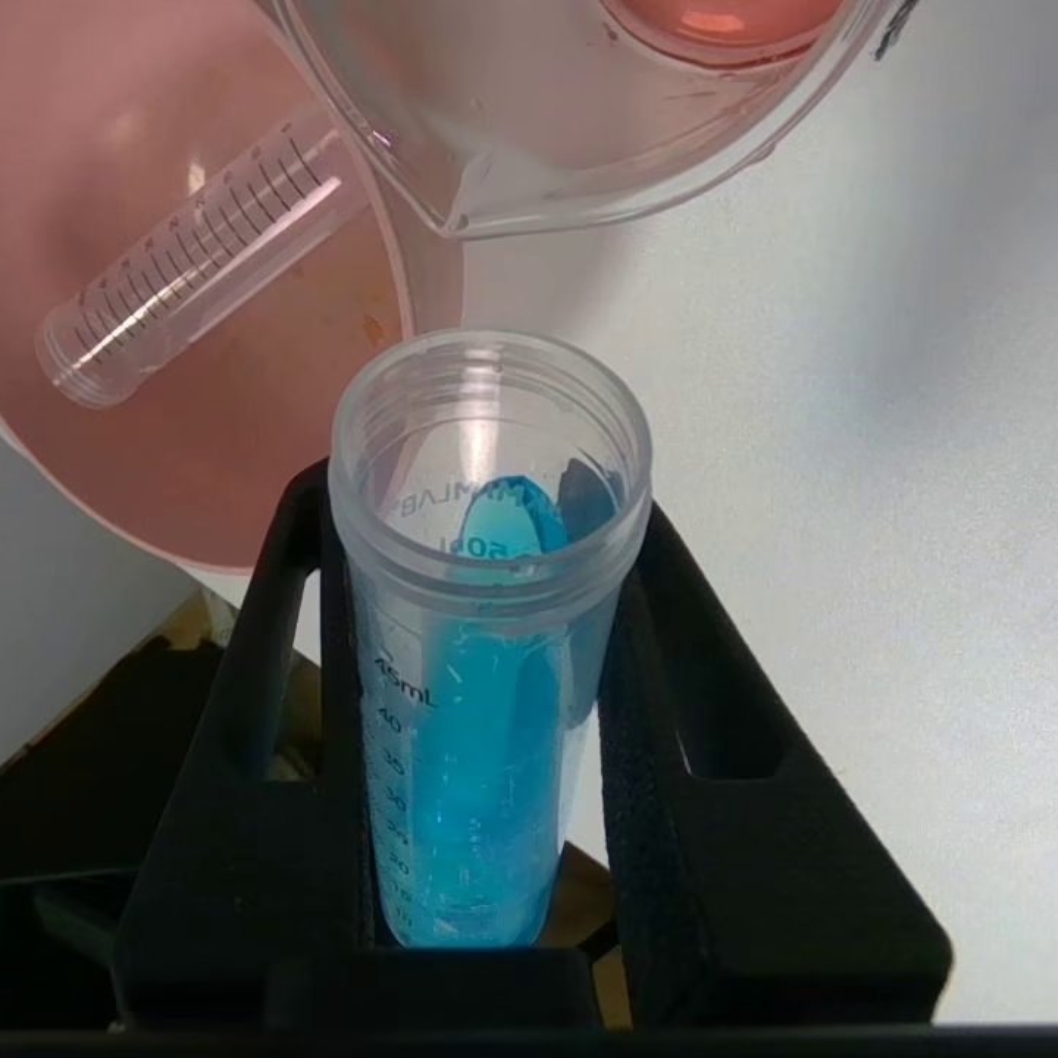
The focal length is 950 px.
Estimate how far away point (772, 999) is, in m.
0.063
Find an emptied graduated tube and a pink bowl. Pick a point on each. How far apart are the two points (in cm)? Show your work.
Emptied graduated tube: at (263, 210), depth ≈ 22.4 cm
Pink bowl: at (68, 97), depth ≈ 24.3 cm
Offset across the image ≈ 6.4 cm
Depth offset = 24.3 - 22.4 = 1.9 cm
Total distance = √(offset across the image² + depth offset²) = √(6.4² + 1.9²) = 6.7 cm
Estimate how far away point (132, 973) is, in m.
0.065
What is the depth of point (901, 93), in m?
0.187
